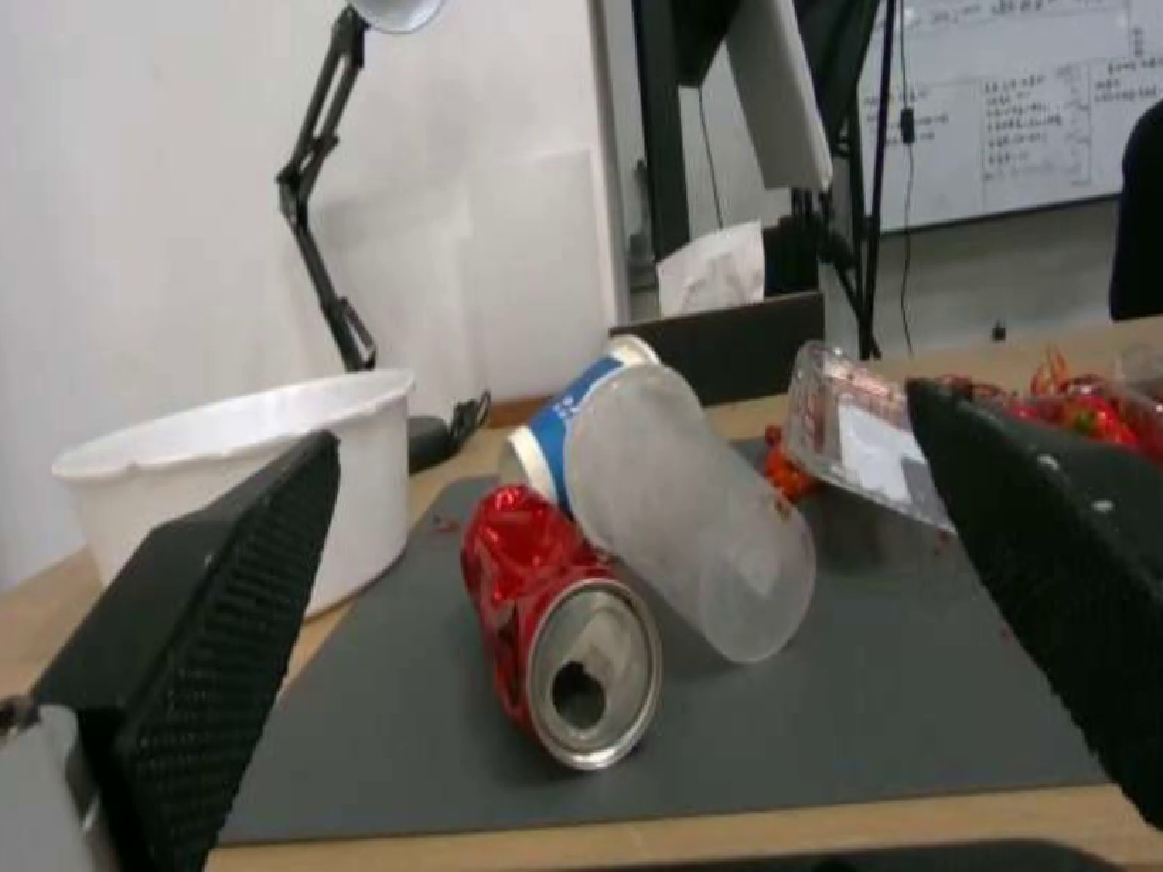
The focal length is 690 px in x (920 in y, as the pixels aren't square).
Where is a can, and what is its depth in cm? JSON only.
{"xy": [573, 643], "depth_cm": 25.1}
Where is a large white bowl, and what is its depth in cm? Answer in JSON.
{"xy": [139, 477], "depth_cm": 36.6}
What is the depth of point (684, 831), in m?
0.22
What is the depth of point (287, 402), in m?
0.57
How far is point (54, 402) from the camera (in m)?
0.95
